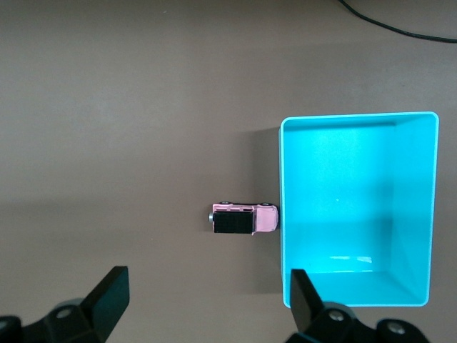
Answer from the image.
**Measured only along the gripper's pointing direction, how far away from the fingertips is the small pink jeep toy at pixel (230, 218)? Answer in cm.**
Around 33.6cm to go.

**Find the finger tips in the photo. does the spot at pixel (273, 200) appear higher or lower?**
The spot at pixel (273, 200) is higher in the photo.

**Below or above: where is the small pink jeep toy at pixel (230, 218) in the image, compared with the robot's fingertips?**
The small pink jeep toy at pixel (230, 218) appears above the robot's fingertips in the image.

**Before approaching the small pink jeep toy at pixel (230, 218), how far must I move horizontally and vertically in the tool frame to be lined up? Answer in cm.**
Shift 1.5cm right and 6.3cm down.

